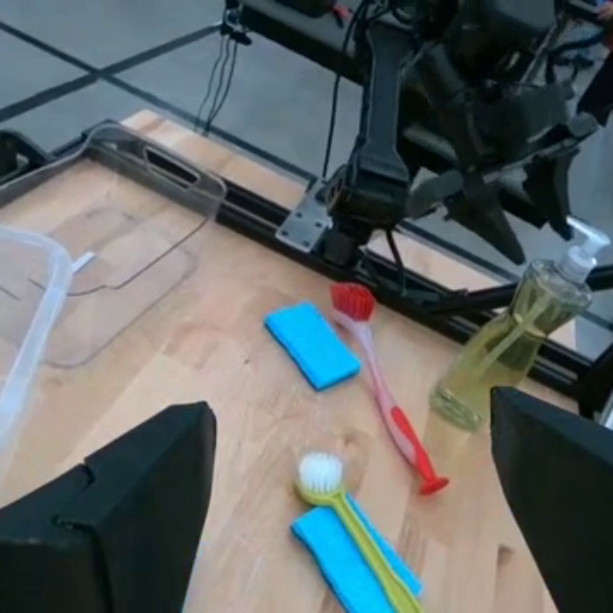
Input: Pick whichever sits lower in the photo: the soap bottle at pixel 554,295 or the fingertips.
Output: the fingertips
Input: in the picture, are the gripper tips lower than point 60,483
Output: no
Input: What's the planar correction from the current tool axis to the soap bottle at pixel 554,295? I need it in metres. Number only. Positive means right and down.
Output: 0.218, 0.097
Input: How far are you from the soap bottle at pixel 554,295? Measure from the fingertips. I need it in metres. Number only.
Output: 0.437
